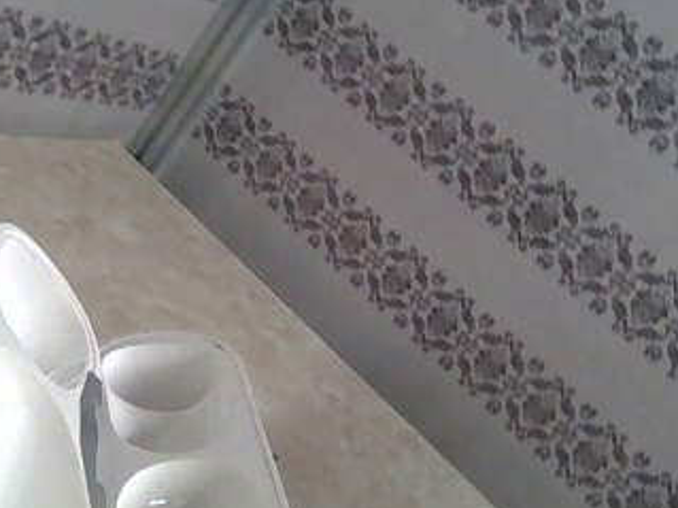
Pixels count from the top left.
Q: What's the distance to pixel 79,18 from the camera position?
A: 69.3 centimetres
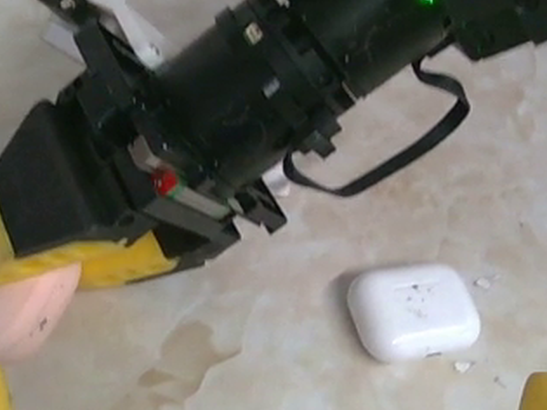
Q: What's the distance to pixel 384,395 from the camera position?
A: 30.9 centimetres
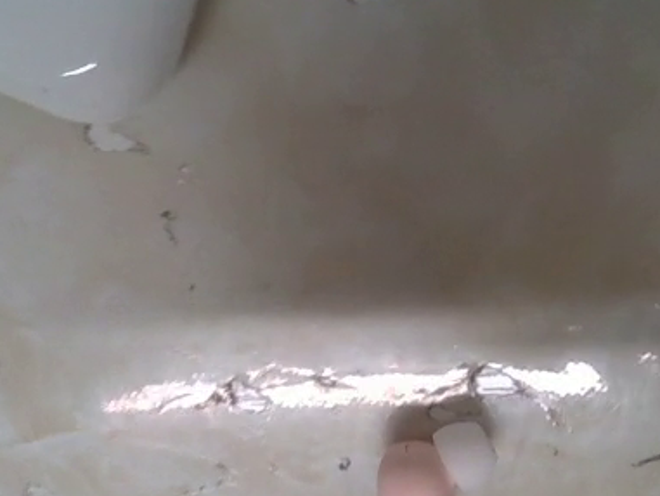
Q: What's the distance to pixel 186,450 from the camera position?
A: 13.9 centimetres
